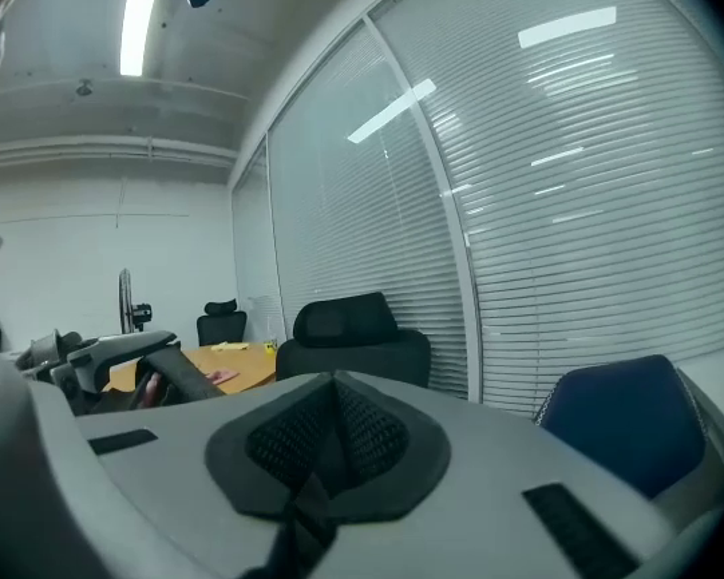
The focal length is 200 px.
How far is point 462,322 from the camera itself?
0.55 metres

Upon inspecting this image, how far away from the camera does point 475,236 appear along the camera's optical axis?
491 millimetres

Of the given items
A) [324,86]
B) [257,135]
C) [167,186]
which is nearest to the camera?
[324,86]

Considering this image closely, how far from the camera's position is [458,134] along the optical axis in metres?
0.46

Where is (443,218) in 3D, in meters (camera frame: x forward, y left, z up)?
(0.543, -0.237, 0.198)

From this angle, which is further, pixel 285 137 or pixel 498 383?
pixel 285 137

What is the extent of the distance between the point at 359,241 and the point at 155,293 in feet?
7.24

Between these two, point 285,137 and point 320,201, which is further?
point 285,137

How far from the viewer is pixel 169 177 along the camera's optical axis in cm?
154.0

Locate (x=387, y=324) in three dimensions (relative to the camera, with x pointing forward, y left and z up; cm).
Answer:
(59.3, -7.5, -10.2)

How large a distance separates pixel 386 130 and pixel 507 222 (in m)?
0.52

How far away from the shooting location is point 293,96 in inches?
36.45

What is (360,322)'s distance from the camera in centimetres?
62.4

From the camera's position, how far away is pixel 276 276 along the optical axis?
4.041ft

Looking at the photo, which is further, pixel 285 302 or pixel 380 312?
pixel 285 302

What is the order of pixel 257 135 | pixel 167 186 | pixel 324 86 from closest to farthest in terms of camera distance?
1. pixel 324 86
2. pixel 257 135
3. pixel 167 186

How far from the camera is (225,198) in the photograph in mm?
2000

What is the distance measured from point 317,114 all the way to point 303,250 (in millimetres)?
748

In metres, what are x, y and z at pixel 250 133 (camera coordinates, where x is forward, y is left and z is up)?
(1.399, 1.018, 1.474)

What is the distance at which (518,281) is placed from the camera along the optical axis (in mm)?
440

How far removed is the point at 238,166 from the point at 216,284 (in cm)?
131.4

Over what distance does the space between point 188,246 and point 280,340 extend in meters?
1.61

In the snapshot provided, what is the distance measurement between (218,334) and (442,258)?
1890mm
